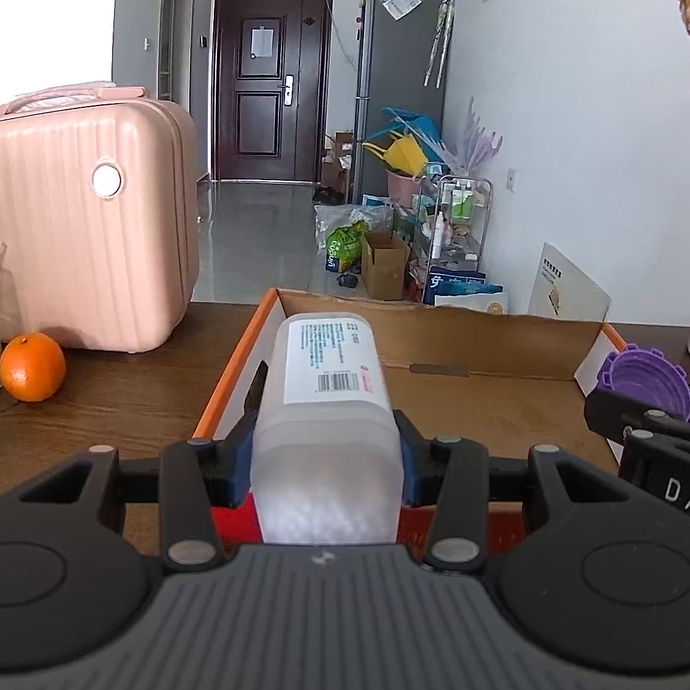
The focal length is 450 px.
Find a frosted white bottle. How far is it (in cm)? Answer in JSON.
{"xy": [326, 459], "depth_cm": 10.2}
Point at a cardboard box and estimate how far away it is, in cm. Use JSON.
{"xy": [386, 252], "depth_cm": 216.7}
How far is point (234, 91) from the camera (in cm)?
414.7
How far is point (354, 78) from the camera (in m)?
4.078
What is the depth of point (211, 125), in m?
4.291
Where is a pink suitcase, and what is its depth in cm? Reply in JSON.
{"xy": [75, 176], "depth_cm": 31.3}
